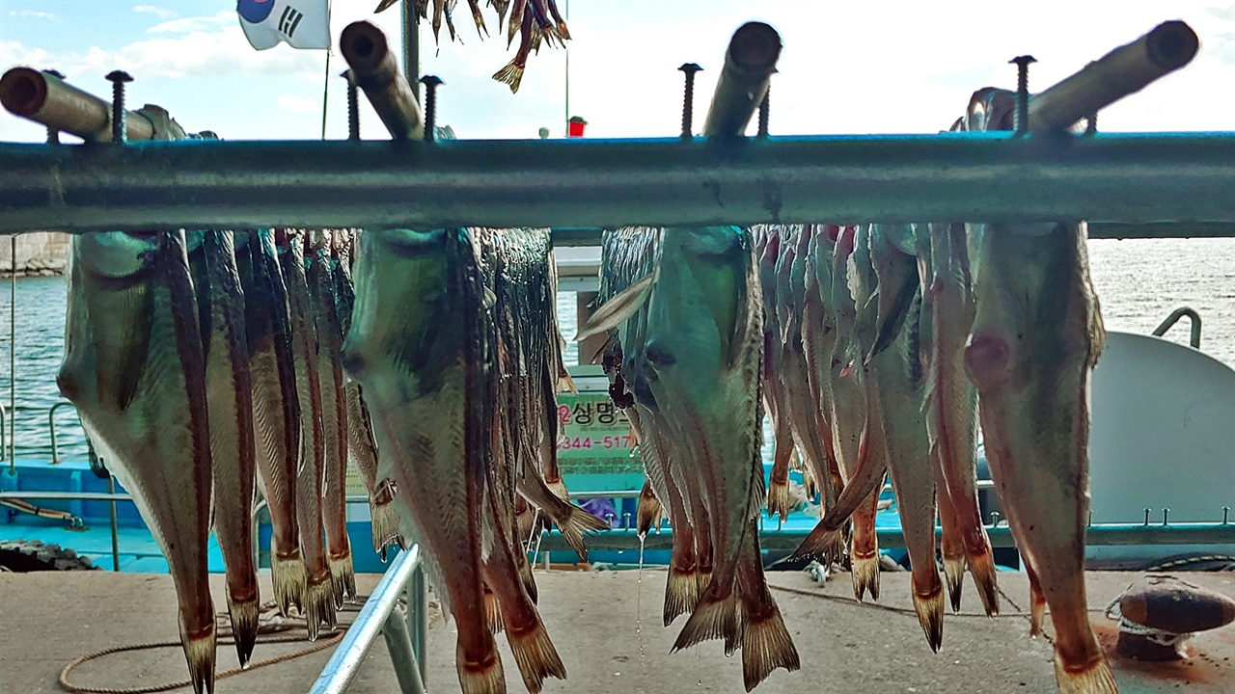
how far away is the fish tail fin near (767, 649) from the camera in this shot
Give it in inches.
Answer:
~41.7 in
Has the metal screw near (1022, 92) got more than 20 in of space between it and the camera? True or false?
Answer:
True
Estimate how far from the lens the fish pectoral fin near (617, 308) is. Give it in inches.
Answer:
~38.3 in
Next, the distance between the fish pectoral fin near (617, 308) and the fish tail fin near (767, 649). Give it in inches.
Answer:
~12.0 in
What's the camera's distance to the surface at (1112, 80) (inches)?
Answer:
~31.8 in
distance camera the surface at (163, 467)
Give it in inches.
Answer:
~36.8 in
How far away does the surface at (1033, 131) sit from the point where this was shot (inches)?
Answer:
~34.5 in
